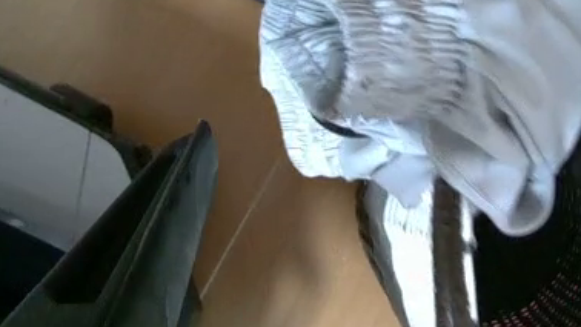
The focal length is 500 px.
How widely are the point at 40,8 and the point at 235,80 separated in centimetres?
26.2

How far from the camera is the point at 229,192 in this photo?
2.272 ft

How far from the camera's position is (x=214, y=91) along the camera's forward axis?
690 millimetres

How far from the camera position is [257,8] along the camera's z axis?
0.69 meters

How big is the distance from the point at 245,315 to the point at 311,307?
0.297 feet

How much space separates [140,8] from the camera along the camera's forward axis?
0.69m

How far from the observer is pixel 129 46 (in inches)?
27.25

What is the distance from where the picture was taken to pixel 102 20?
691 millimetres

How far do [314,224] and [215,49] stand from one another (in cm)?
27.0

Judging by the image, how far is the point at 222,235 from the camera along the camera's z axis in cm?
69.5

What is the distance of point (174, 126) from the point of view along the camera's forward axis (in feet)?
2.28

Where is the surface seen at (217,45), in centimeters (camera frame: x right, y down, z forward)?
(-9.4, -15.7, 68.9)

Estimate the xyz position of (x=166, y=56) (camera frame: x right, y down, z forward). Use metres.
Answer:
(-0.160, -0.142, 0.691)

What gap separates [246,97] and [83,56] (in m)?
0.21

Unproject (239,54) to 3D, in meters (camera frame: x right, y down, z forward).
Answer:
(-0.066, -0.146, 0.688)

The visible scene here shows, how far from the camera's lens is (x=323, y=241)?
0.69m
